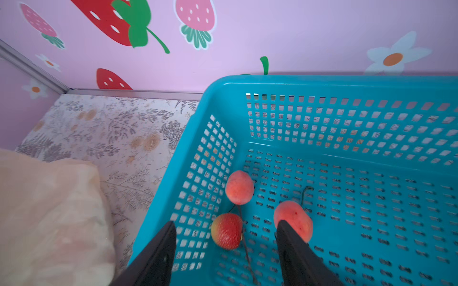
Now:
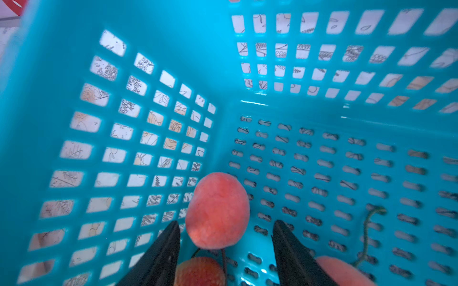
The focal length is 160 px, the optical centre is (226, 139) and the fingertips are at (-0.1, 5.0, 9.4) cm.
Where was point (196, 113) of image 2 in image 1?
[229, 145]
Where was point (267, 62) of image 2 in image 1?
[260, 125]
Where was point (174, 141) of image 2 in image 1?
[214, 157]
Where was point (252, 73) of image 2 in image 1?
[254, 129]
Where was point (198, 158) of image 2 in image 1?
[228, 166]
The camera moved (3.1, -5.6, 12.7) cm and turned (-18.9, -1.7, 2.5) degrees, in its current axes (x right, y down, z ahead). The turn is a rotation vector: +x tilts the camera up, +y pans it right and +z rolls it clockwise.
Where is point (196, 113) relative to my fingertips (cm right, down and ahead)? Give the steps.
Same point in image 1: (229, 145)
Lens distortion: small
Corrected for the turn = (229, 145) rotated by (18.9, 1.7, -2.5) degrees = (233, 91)
Disparity in x = 233 - 196 = 37 px
Pixels from centre = 233 - 226 = 7 px
Depth = (focal length · move right - pixels from centre · move ahead) / disparity = (160 · 3.1 - 7 · 12.7) / 37 = (496 - 88.9) / 37 = 407.1 / 37 = 11.0 cm
Right of the camera = (x - centre x) · depth / focal length = (196 - 226) · 11.0 / 160 = -2.1 cm
Down from the camera = (y - centre y) · depth / focal length = (113 - 139) · 11.0 / 160 = -1.8 cm
Offset = (right, down, depth) - fingertips = (-2.1, -1.8, 11.0) - (-0.1, 5.0, 9.4) = (-2.0, -6.8, 1.6) cm
Between the fingers? no
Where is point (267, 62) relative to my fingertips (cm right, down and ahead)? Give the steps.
Same point in image 1: (260, 125)
Lens distortion: small
Corrected for the turn = (260, 125) rotated by (18.9, 1.7, -2.5) degrees = (266, 66)
Disparity in y = 66 - 62 = 4 px, too small to triangulate
Estimated depth ≈ 9.1 cm
Right of the camera ≈ 2.3 cm
Down from the camera ≈ -4.1 cm
Offset = (right, down, depth) - fingertips = (2.3, -4.1, 9.1) - (-0.1, 5.0, 9.4) = (2.4, -9.1, -0.3) cm
Between the fingers? no
